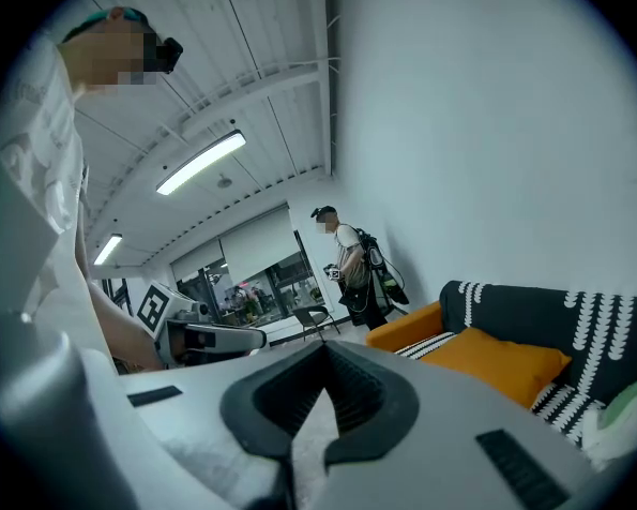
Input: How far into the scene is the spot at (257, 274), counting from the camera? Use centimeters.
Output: 315.7 centimeters
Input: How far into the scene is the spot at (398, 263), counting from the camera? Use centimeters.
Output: 167.6 centimeters
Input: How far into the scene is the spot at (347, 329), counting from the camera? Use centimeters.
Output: 260.7 centimeters
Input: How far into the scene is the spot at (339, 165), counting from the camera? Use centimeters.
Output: 251.5 centimeters
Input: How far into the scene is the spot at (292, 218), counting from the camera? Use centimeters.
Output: 296.8 centimeters
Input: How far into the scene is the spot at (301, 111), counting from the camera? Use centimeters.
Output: 166.3 centimeters
